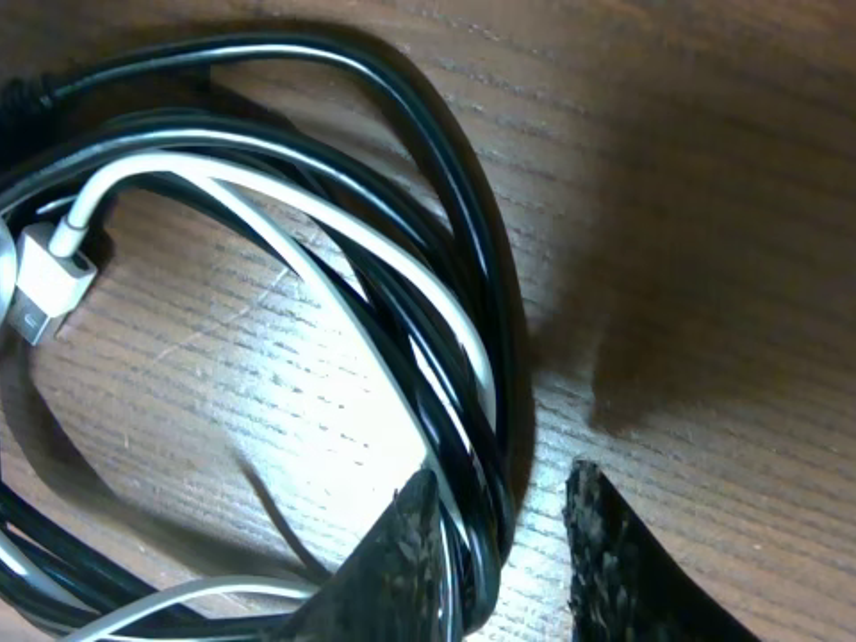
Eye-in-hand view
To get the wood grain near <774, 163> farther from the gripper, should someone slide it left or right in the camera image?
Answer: right
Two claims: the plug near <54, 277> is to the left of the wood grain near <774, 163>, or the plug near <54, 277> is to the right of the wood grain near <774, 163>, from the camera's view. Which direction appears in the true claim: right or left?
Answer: left
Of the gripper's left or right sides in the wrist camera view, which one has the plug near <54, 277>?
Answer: left
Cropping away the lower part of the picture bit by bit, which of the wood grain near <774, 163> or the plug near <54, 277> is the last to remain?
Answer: the wood grain
